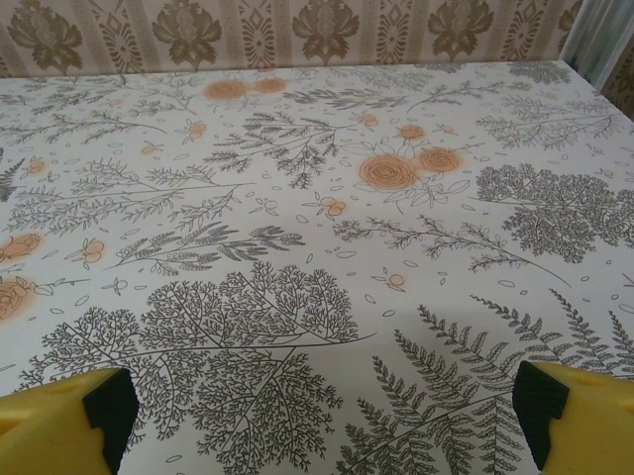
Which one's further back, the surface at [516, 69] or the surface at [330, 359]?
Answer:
surface at [516, 69]
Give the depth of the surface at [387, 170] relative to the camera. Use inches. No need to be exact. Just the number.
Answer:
11
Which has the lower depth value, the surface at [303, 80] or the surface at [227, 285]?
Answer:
surface at [227, 285]
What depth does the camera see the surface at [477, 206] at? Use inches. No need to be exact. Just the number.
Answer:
10
